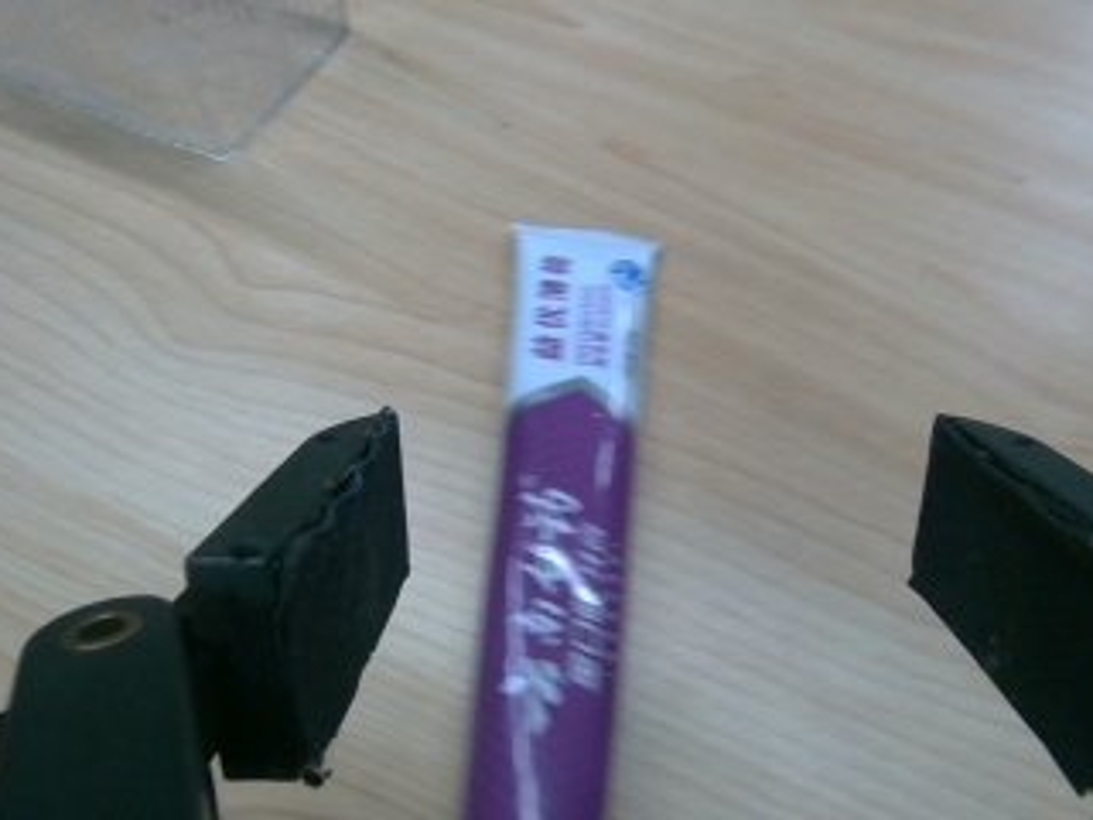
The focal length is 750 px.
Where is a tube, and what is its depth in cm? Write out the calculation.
Pixel: (565, 548)
Endpoints: (496, 521), (625, 532)
Apparent size = √((625 − 496)² + (532 − 521)²) = 129 px
True size ≈ 3.1 cm
Distance from the camera = focal length × true size ÷ apparent size = 750 × 3.1 ÷ 129 = 18.0 cm
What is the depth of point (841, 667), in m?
0.185
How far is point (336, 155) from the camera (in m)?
0.249
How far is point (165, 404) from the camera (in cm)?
20.1
